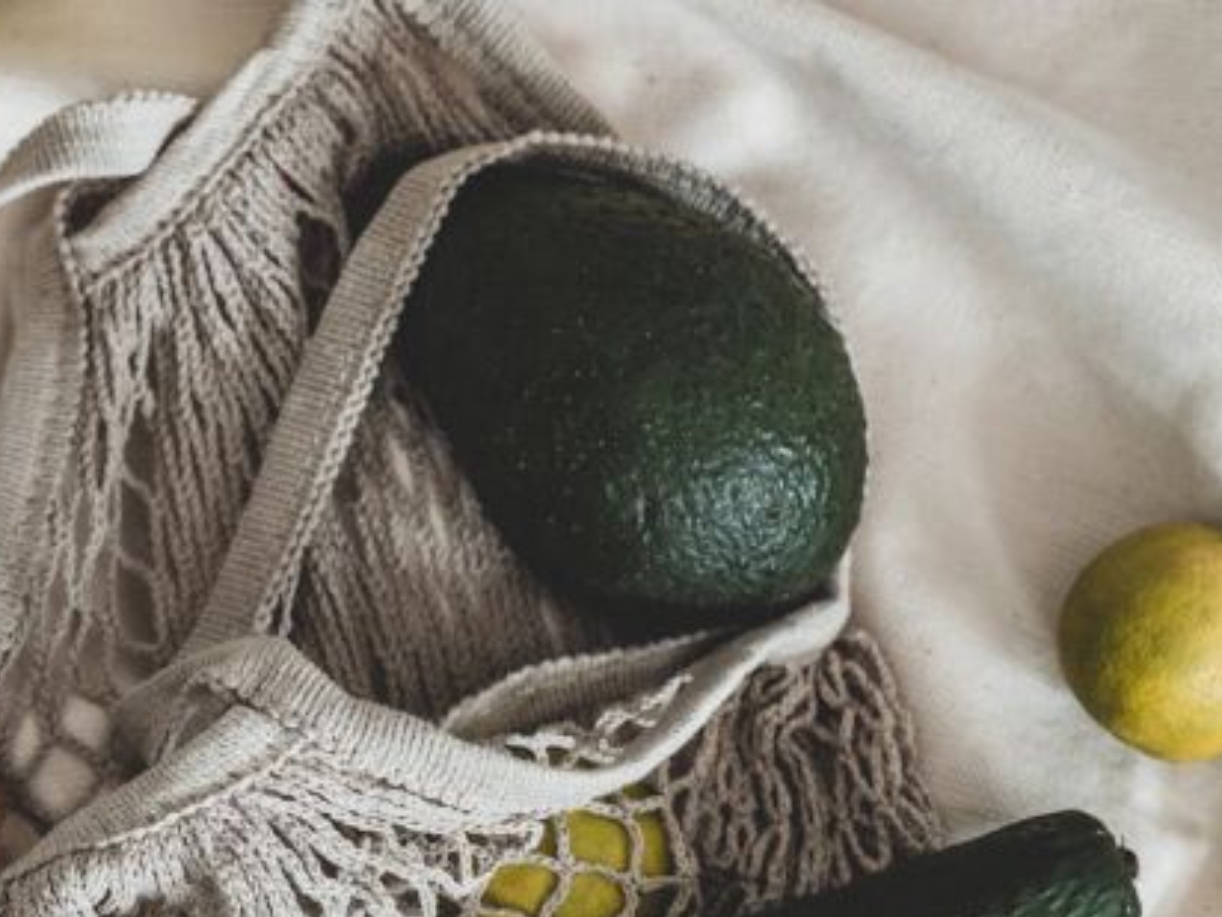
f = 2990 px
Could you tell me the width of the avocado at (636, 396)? roughly 9.6 cm
